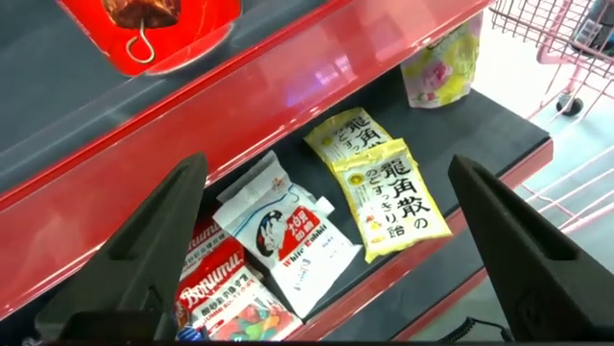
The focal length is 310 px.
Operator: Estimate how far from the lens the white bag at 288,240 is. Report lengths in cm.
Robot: 50.0 centimetres
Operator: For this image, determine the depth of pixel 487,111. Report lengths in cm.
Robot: 59.3 centimetres
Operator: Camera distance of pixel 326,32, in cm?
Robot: 14.3 centimetres
